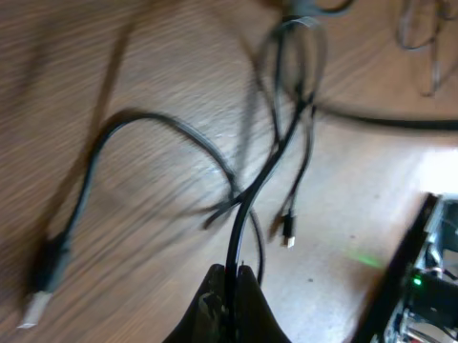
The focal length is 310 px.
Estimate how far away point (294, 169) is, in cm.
23.8
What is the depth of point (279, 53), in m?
0.204
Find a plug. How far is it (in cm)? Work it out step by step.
Location: (44, 279)
Edges: (30, 275), (57, 286)
Apparent span = √((57 − 30)² + (286 − 275)²) = 29 px
Physical span ≈ 1.1 cm
Depth = focal length × physical span ÷ apparent span = 310 × 1.1 ÷ 29 = 11.8 cm
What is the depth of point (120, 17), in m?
0.128
